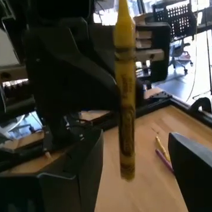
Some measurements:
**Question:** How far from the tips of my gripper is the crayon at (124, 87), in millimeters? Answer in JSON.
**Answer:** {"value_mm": 36}

